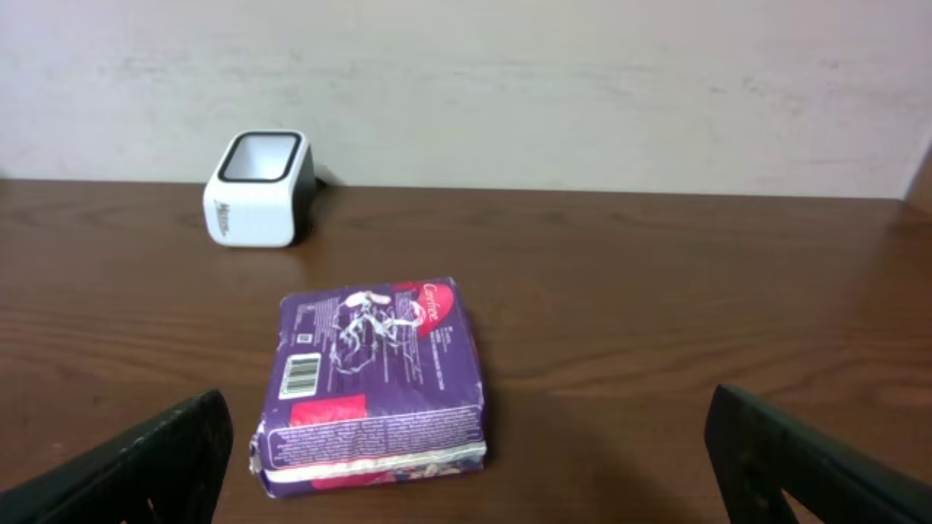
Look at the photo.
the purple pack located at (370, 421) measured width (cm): 10.7
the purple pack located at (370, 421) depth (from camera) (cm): 22.1
